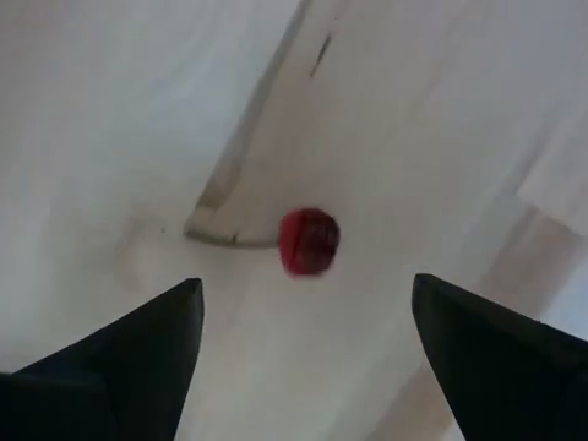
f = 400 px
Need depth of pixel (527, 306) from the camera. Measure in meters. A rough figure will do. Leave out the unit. 0.15
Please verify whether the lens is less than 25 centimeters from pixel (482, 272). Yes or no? yes
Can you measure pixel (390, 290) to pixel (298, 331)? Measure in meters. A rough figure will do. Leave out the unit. 0.04
